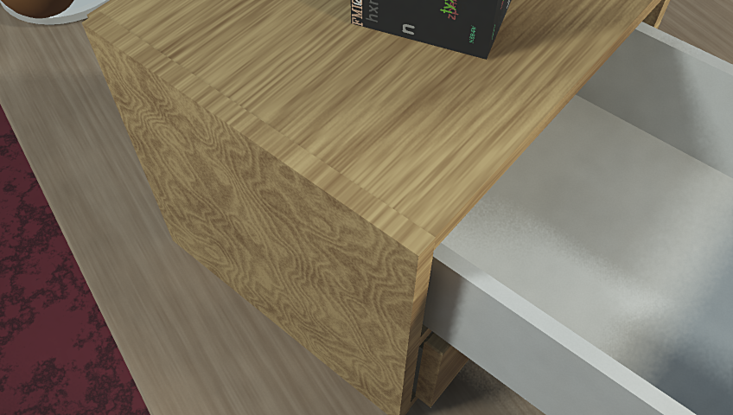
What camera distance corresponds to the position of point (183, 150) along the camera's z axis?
1.246 feet

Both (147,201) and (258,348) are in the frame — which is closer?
(258,348)

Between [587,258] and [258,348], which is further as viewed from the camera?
[258,348]

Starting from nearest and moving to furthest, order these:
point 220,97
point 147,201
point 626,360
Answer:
point 220,97
point 626,360
point 147,201

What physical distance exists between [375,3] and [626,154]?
0.190 meters

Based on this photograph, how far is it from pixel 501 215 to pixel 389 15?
13.3cm

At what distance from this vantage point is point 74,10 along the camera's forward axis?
653mm

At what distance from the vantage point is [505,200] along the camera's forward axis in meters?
0.411

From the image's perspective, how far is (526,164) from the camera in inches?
16.75

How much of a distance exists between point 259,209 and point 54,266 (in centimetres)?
137.0

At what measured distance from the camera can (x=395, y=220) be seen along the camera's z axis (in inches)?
11.37

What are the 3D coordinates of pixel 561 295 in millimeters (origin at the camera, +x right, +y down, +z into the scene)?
(103, 46, 375)

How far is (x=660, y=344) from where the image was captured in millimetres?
359

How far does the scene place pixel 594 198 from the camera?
0.411 metres

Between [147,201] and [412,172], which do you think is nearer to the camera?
[412,172]

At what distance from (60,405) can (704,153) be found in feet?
4.353

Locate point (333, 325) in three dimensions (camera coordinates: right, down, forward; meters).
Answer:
(-0.019, 0.068, 0.406)

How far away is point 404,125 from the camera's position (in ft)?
1.044

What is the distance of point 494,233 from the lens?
39.7 cm

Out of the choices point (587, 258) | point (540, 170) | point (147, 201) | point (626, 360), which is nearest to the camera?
point (626, 360)

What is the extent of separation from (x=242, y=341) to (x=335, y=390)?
0.072 m

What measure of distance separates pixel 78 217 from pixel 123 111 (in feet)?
0.544

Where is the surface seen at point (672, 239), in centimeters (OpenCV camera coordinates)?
(17.1, 1.8, 39.6)
